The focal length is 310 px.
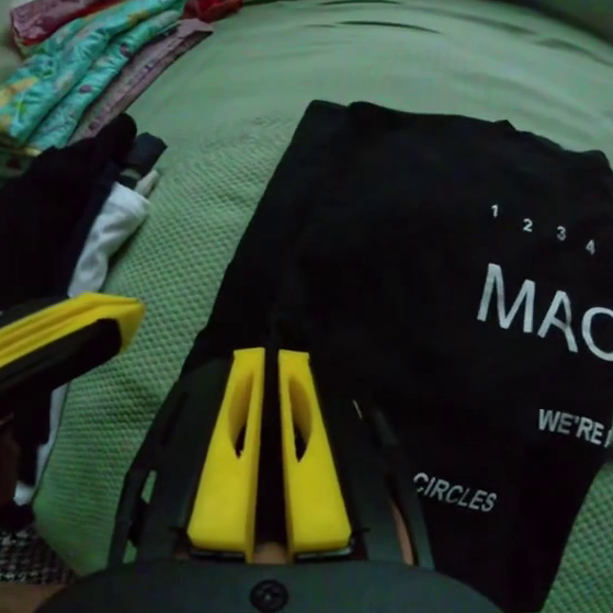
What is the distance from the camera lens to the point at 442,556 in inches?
4.86

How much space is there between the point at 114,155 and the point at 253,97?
192mm

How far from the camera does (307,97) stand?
12.53 inches

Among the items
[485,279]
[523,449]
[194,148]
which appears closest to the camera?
[523,449]

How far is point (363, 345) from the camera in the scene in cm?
17.4

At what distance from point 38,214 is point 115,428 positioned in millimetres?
209

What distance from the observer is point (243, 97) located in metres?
0.35

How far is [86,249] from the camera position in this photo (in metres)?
0.23

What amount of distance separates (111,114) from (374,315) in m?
0.62

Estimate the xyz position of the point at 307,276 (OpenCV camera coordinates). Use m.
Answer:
(0.001, -0.018, 0.191)

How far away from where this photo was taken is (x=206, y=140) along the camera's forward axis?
1.044 ft

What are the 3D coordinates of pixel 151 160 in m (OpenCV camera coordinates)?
(-0.157, -0.160, 0.286)

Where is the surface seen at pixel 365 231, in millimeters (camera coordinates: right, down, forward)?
(37, -48, 193)

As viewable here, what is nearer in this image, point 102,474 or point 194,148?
point 102,474

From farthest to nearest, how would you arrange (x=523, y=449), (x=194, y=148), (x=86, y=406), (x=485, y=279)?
(x=194, y=148) → (x=86, y=406) → (x=485, y=279) → (x=523, y=449)

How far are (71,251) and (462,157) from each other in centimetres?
32.7

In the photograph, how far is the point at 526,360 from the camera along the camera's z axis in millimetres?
150

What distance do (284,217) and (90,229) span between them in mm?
177

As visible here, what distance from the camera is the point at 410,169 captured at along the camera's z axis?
0.21 m

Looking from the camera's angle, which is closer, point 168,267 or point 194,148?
point 168,267

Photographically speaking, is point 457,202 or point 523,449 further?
point 457,202

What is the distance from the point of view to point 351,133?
232 millimetres

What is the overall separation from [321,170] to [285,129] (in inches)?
4.26
